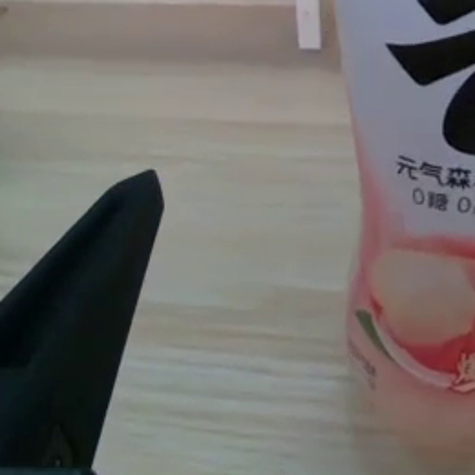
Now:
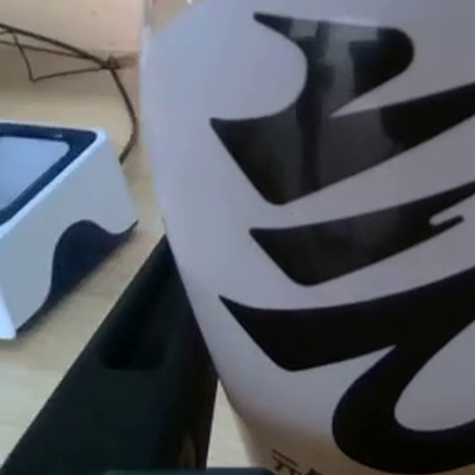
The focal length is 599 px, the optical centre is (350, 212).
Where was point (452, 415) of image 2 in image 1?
moved
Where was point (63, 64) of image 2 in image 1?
out of view
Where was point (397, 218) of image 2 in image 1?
moved
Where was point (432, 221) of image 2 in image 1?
moved
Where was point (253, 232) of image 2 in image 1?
moved
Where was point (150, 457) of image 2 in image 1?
on the gripper
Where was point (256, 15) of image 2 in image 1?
out of view
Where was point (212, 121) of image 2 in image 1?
moved
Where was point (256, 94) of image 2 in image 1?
moved
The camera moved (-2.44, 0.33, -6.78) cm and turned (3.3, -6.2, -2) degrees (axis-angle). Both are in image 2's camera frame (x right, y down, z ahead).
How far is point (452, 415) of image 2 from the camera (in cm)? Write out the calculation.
In image 1: it moved, so can't triangulate
Depth by eye ~ 7.4 cm
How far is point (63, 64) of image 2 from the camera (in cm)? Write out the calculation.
In image 1: out of view, so can't triangulate
Depth by eye ~ 68.1 cm
